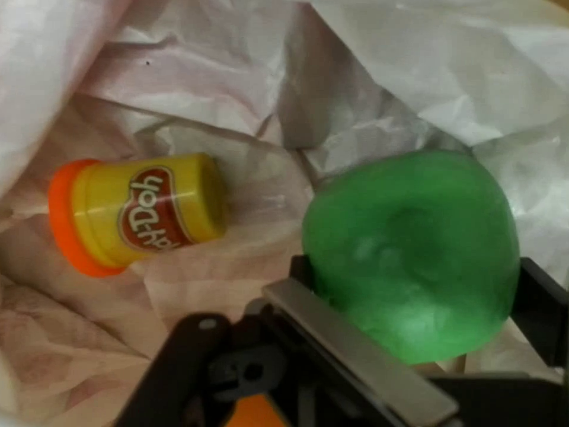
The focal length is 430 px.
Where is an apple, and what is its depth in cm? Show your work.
Pixel: (408, 237)
Endpoints: (385, 158), (446, 360)
Span in the image = sqrt((446 - 385)**2 + (360 - 158)**2) = 211 px
True span ~ 6.9 cm
Distance = focal length * true span / span in the image = 430 * 6.9 / 211 = 14.1 cm
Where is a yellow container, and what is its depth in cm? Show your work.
Pixel: (138, 212)
Endpoints: (133, 161), (141, 259)
Span in the image = sqrt((141 - 133)**2 + (259 - 161)**2) = 98 px
True span ~ 4.1 cm
Distance = focal length * true span / span in the image = 430 * 4.1 / 98 = 18.0 cm
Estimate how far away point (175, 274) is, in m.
0.227
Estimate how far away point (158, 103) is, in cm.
16.6
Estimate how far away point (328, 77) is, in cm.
16.9
